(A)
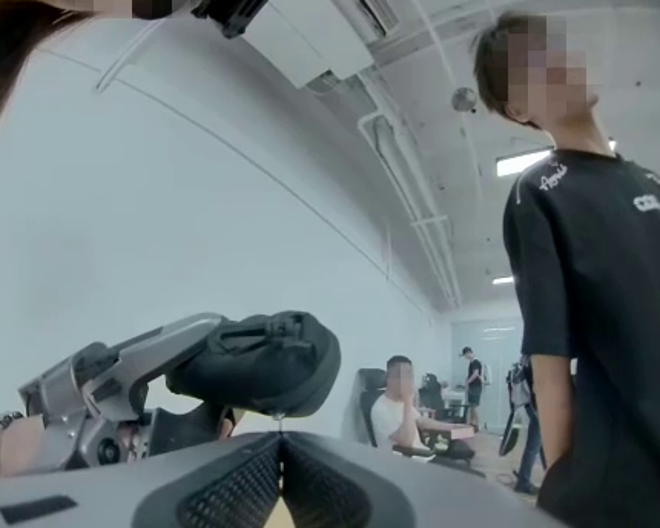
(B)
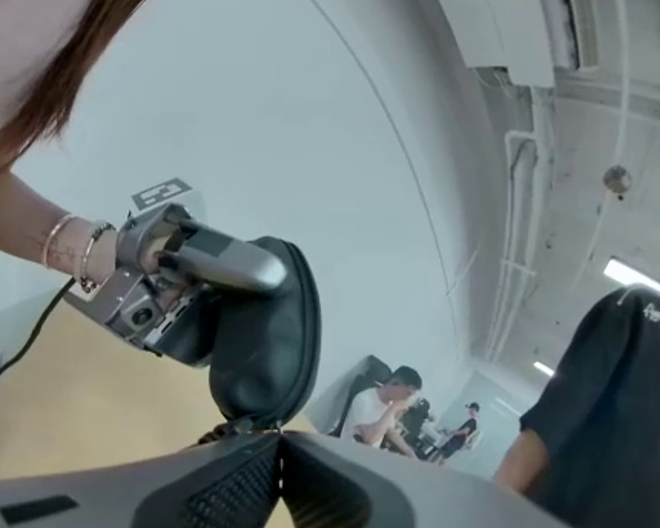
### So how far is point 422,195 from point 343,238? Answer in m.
0.70 meters

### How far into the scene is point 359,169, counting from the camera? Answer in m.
1.11 meters

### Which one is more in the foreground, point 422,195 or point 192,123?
Point 192,123

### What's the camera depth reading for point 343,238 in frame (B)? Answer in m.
1.17 meters

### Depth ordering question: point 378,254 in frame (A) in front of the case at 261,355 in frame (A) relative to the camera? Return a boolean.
False

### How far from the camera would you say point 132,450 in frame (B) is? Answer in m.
0.26 meters

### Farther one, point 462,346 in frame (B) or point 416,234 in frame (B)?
Point 462,346 in frame (B)

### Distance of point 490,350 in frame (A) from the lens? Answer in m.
4.08 meters

